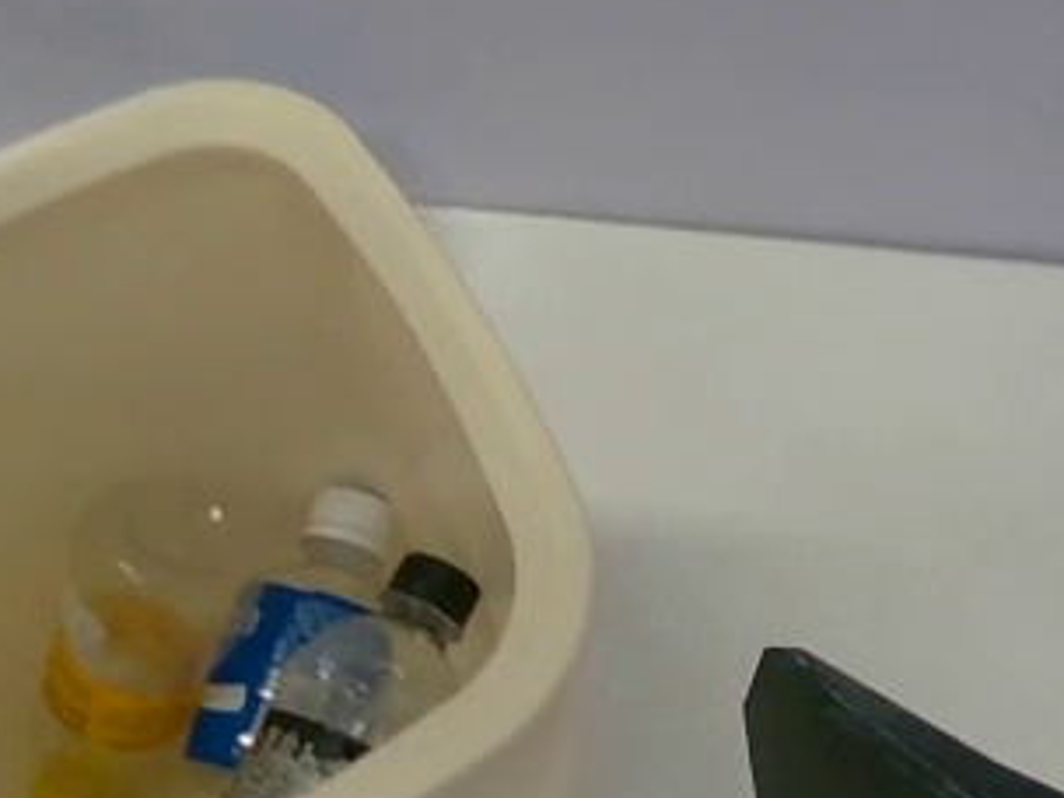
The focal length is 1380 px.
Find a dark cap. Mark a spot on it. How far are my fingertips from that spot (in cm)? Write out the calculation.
Where the fingertips would meet: pixel (348, 677), depth ≈ 14.9 cm
Dark cap: pixel (428, 579), depth ≈ 45.9 cm
Forward = object depth - fingertip depth = 45.9 - 14.9 = 31.0 cm
Right of the fingertips ≈ 1.5 cm
Down from the fingertips ≈ 0.7 cm
Distance = √(forward² + right² + down²) = √(31.0² + 1.5² + 0.7²) = 31.0 cm
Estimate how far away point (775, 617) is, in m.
0.553
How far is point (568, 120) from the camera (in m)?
0.603
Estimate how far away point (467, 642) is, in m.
0.468
